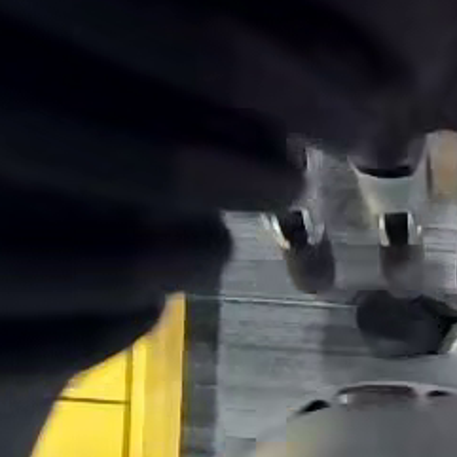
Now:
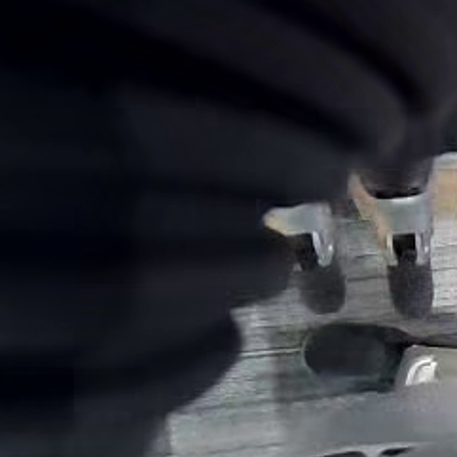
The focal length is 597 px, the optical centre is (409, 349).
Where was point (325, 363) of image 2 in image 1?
[374, 324]
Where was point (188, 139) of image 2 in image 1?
on the gripper
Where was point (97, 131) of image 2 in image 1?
on the gripper
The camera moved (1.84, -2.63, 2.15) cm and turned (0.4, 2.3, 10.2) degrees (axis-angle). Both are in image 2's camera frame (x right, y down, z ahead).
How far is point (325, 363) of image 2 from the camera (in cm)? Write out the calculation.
In image 1: (374, 324)
Lens distortion: small
Without the rotation = (374, 324) rotated by (-0.4, -2.3, -10.2) degrees = (346, 337)
Shift in y = 337 − 363 = -26 px
Pixels from centre = 337 − 349 = -12 px
Depth = (focal length × move down − pixels from centre × move ahead) ÷ shift = (597 × (-2.63) − (-12) × 2.15) ÷ (-26) = (-1570.11 − (-25.8)) ÷ (-26) = -1544.31 ÷ (-26) = 59.4 cm
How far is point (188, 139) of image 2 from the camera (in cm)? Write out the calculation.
In image 1: it moves with the camera, so can't triangulate
Depth ≈ 5.4 cm
